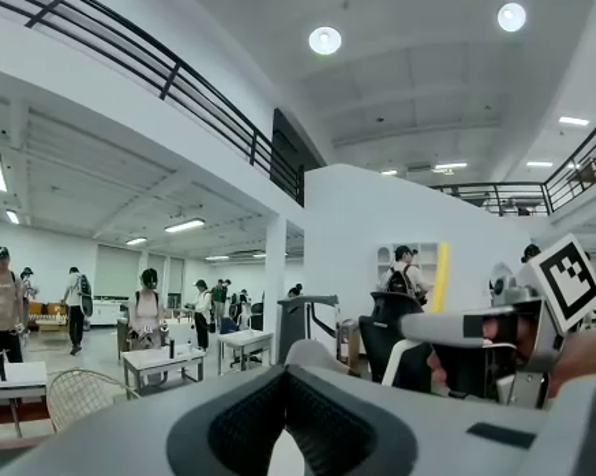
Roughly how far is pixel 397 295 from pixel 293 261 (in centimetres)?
565.1

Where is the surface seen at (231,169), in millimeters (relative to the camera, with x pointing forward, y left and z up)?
(2343, 781, 825)

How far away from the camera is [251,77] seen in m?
3.302

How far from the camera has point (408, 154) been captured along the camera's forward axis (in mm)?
6953

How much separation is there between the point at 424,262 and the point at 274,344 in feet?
8.520

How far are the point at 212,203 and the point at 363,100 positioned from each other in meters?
4.854

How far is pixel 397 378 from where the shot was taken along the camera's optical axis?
866mm

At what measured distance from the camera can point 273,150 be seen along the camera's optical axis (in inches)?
143.46

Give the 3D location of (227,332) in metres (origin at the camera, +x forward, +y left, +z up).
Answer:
(3.524, 1.359, -1.792)

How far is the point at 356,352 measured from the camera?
284.4 cm

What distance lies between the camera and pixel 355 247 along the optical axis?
138.70 inches

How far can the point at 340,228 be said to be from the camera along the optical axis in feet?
12.299

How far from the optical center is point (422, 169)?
7.053m

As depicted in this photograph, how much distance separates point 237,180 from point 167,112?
1097 millimetres

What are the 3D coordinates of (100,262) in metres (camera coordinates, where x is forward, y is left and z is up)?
(3.789, 4.867, -0.455)

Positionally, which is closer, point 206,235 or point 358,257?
point 358,257

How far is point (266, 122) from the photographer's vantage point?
372.7 cm

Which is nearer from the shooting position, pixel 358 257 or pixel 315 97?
pixel 358 257

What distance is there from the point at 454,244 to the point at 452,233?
18.3cm

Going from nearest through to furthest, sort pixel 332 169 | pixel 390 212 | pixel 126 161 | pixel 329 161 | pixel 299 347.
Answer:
pixel 299 347 < pixel 126 161 < pixel 390 212 < pixel 332 169 < pixel 329 161

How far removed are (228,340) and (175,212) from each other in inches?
106.91

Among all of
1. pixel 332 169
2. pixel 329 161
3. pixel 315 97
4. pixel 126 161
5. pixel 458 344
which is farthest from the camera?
pixel 329 161

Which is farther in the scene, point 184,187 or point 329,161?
point 329,161
